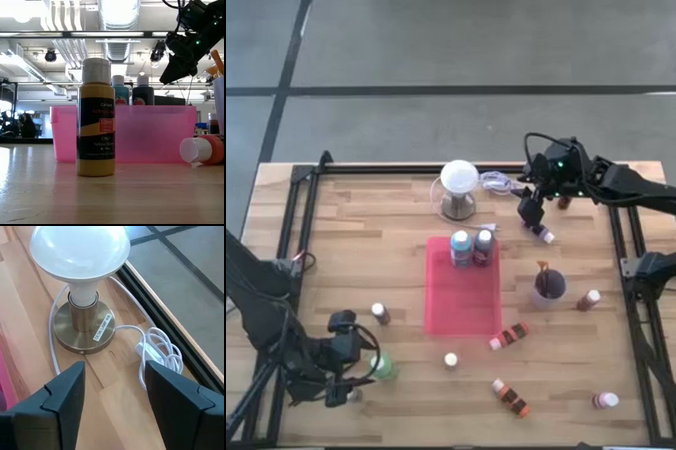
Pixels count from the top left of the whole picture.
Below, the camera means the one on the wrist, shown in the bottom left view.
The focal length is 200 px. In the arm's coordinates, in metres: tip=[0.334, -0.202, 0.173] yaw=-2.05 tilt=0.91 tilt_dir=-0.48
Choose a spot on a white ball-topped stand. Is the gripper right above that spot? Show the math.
White ball-topped stand: at (79, 263)
Where the gripper would land: (107, 424)
Error right in the image ~ -0.028 m
Error up in the image ~ 0.102 m
Image right, in the arm's axes = (cos(yaw), sin(yaw)) = (cos(-2.05), sin(-2.05)) = (-0.461, -0.887)
Image up, in the arm's axes = (-sin(yaw), cos(yaw)) = (0.887, -0.461)
Move = error right * image right + error up * image up = -0.028 * (-0.461, -0.887) + 0.102 * (0.887, -0.461) = (0.103, -0.022) m
Goal = tip + move = (0.334, -0.202) + (0.103, -0.022) = (0.437, -0.224) m
Distance to move = sqrt(0.103**2 + (-0.022)**2) = 0.105 m
Lined up (within 0.02 m)? 0.105 >= 0.02, so no
